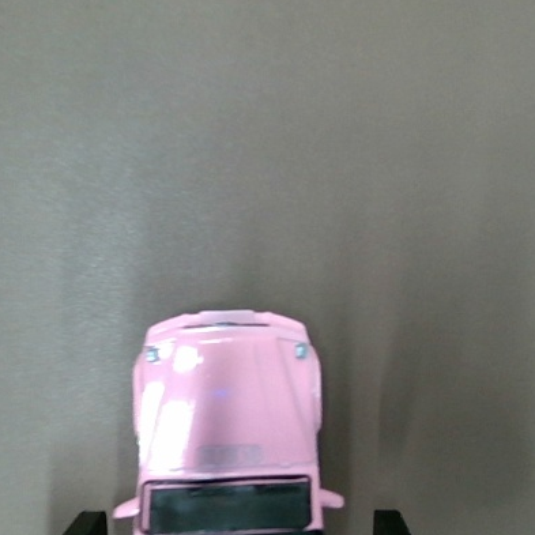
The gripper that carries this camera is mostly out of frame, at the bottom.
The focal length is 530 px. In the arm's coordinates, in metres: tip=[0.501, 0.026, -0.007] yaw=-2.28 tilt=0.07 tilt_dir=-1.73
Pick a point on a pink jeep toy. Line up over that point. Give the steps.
Pink jeep toy: at (225, 508)
Going straight down, the gripper lands at: (240, 526)
Gap right in the picture ~ -0.003 m
Gap up in the picture ~ 0.021 m
Picture right, in the arm's axes = (cos(yaw), sin(yaw)) = (cos(-2.28), sin(-2.28)) = (-0.651, -0.759)
Picture up, in the arm's axes = (-sin(yaw), cos(yaw)) = (0.759, -0.651)
Move = gap right * picture right + gap up * picture up = -0.003 * (-0.651, -0.759) + 0.021 * (0.759, -0.651) = (0.018, -0.011) m
New position = tip + move = (0.501, 0.026) + (0.018, -0.011) = (0.519, 0.015) m
Distance to move = sqrt(0.018**2 + (-0.011)**2) = 0.021 m
Lined up already (within 0.02 m)? 0.021 >= 0.02, so no
